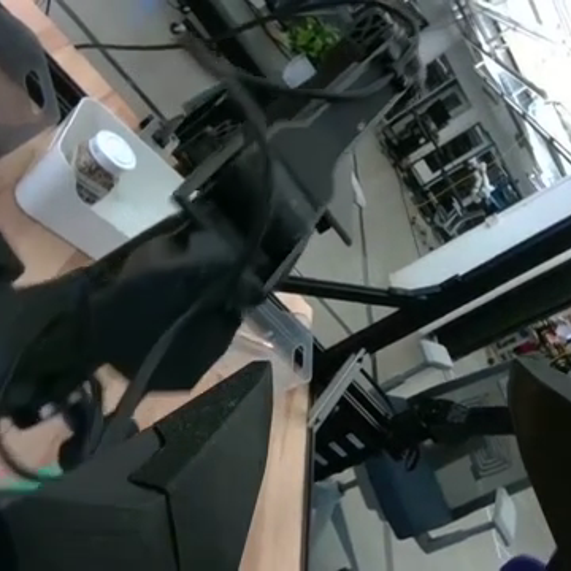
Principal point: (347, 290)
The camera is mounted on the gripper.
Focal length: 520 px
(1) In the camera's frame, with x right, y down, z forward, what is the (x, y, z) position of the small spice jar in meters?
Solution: (-0.228, -0.127, 0.483)
